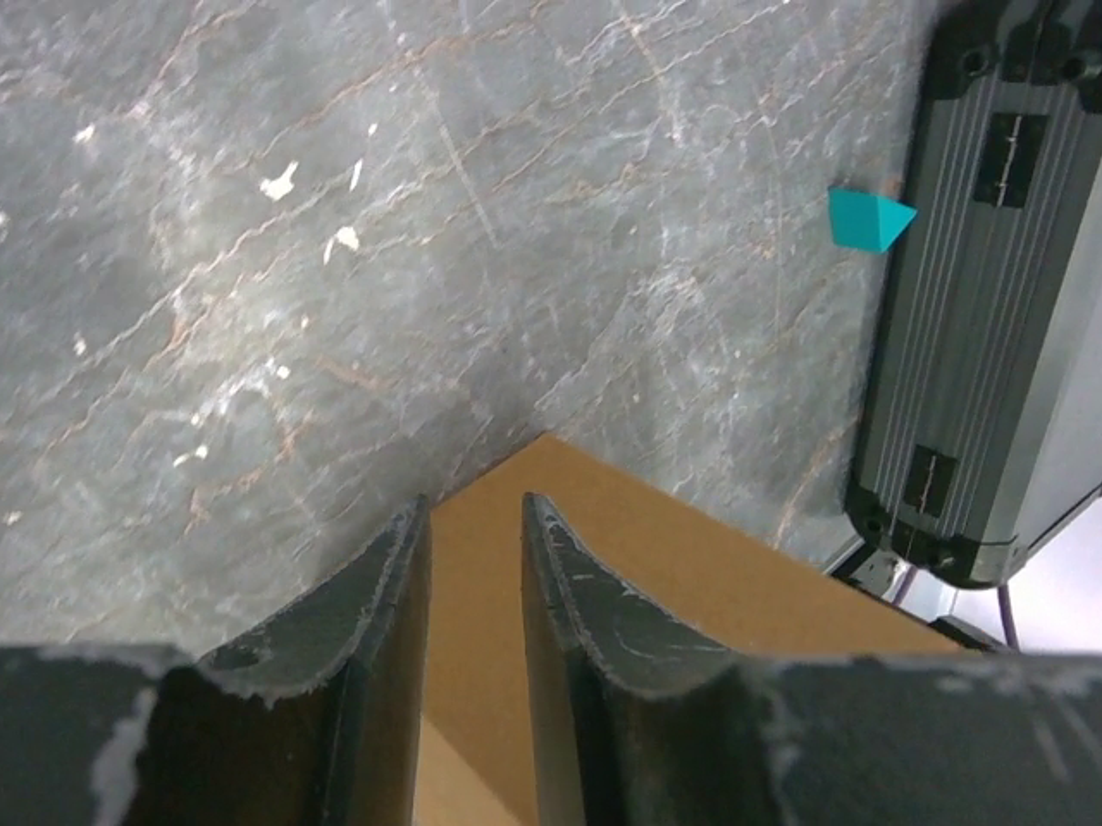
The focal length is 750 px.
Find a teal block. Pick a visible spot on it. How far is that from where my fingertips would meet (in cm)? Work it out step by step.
Where the fingertips would meet: pixel (474, 508), depth ≈ 14.9 cm
Teal block: pixel (870, 215), depth ≈ 35.6 cm
Forward = object depth − fingertip depth = 35.6 − 14.9 = 20.7 cm
Right of the fingertips ≈ 18.8 cm
Down from the fingertips ≈ -11.5 cm
Total distance = √(forward² + right² + down²) = √(20.7² + 18.8² + (-11.5)²) = 30.2 cm
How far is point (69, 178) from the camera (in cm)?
16.4
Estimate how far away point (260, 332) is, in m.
0.205
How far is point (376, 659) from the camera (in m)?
0.075
